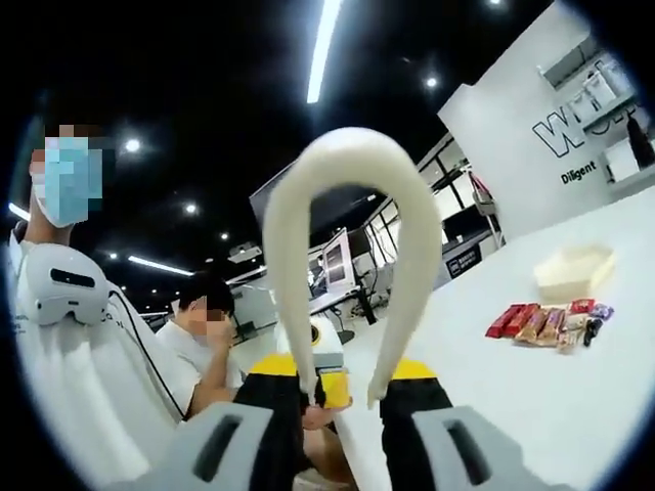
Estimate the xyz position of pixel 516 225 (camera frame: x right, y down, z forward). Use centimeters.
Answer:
(262.2, -46.4, 238.4)

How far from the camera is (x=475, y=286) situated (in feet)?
1.881

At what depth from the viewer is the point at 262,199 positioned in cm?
104.8

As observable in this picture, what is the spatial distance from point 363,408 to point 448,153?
4560 mm

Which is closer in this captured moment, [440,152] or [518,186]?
[518,186]

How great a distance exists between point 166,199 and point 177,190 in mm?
278

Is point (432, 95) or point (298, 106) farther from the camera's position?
point (432, 95)

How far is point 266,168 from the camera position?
9.747ft

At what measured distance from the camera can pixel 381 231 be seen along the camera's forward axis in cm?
561.0

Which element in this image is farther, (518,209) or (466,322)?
(518,209)

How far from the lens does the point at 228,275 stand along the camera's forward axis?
5242 mm

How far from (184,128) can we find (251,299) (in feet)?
14.974

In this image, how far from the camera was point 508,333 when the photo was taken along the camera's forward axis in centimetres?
24.3

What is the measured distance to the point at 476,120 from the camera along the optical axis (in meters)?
2.258

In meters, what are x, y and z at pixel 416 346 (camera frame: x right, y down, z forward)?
(0.155, 0.183, 0.393)

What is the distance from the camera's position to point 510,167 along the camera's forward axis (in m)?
2.161

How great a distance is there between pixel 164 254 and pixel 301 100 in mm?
4115

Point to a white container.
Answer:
[574, 269]
